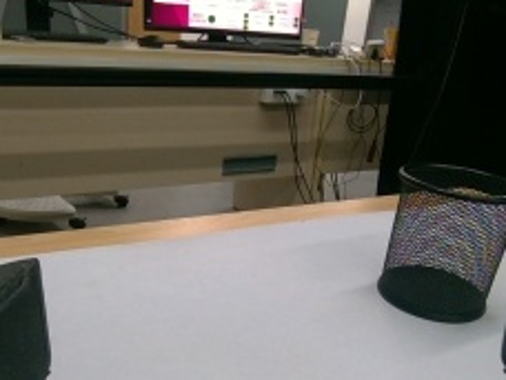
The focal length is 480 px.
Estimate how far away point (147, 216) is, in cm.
219.6
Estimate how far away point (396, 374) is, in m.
0.296
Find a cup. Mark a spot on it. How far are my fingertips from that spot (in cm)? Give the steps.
Where the fingertips would meet: pixel (264, 278), depth ≈ 11.4 cm
Cup: pixel (458, 203), depth ≈ 32.0 cm
Ahead = object depth − fingertip depth = 32.0 − 11.4 = 20.6 cm
Right of the fingertips ≈ 14.7 cm
Down from the fingertips ≈ -3.6 cm
Total distance = √(ahead² + right² + down²) = √(20.6² + 14.7² + (-3.6)²) = 25.6 cm
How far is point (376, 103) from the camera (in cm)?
178.5
